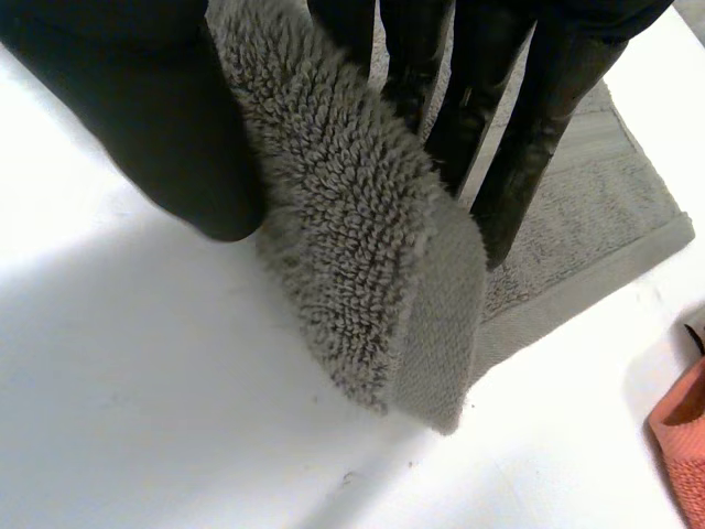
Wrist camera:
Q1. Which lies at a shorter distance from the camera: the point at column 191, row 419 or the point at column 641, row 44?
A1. the point at column 191, row 419

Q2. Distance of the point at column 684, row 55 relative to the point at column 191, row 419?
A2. 551 mm

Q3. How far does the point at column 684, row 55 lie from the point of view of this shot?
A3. 432 mm

